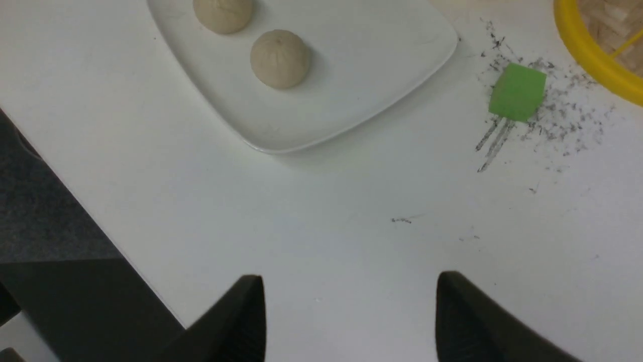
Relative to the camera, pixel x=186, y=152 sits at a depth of 38.2 cm.
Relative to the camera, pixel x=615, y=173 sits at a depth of 37.8 cm.
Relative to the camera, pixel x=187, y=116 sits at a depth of 39.4 cm.
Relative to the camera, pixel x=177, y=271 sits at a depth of 34.6 cm.
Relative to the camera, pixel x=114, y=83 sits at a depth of 40.5 cm.
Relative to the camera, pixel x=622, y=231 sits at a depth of 36.0 cm.
